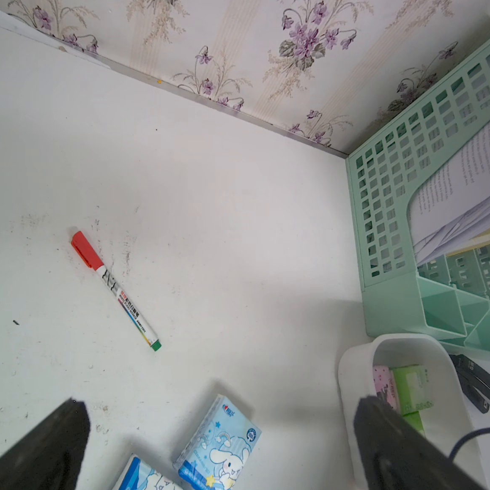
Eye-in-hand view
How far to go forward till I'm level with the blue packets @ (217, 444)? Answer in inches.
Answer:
Approx. 4.0 in.
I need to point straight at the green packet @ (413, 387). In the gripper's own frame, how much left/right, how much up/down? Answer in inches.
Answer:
The in-plane displacement from the gripper axis to the green packet @ (413, 387) amounts to 10.0 in to the right and 9.4 in down.
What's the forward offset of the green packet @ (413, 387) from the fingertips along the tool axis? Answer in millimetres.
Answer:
Approximately 200 mm.
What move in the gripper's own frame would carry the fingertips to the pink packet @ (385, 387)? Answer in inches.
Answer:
The fingertips will meet the pink packet @ (385, 387) after a gripper-frame move of 8.2 in to the right, 8.9 in down and 7.5 in forward.
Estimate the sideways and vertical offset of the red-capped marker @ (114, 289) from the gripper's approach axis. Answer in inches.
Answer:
The alignment correction needed for the red-capped marker @ (114, 289) in the tool frame is 4.5 in to the left and 3.2 in down.
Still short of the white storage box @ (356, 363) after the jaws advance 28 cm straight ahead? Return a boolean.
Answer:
False
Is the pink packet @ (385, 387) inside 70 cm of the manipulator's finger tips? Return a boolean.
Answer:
True
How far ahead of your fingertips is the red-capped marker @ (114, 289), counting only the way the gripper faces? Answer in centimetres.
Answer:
18.5 cm along the approach axis.
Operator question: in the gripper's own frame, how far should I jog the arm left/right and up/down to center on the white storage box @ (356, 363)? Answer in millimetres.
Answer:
To center the white storage box @ (356, 363) on the tool axis, the gripper moves 166 mm to the right and 191 mm down.
